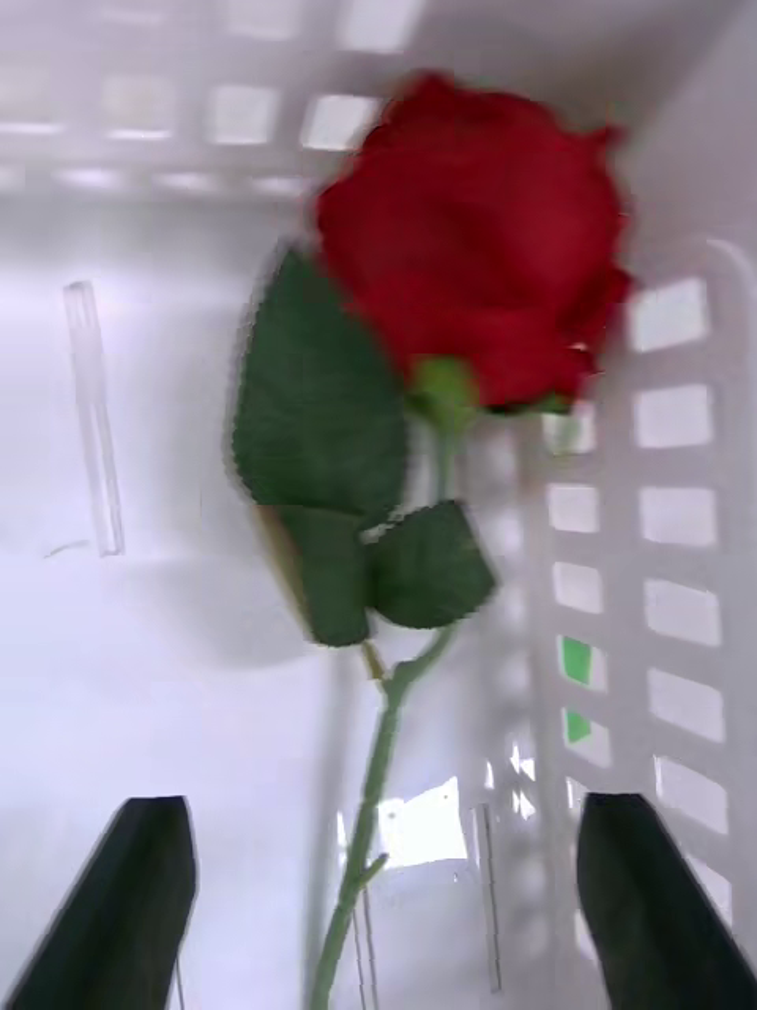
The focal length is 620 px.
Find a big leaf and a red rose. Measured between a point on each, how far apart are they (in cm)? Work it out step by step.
Big leaf: at (434, 565), depth ≈ 16.6 cm
Red rose: at (500, 237), depth ≈ 13.0 cm
Gap in the image plane ≈ 7.3 cm
Depth gap = 16.6 - 13.0 = 3.6 cm
Distance = sqrt(gap in the image plane^2 + depth gap^2) = sqrt(7.3^2 + 3.6^2) = 8.1 cm
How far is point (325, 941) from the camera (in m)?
0.187
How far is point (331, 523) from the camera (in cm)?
15.3
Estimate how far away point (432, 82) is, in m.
0.139
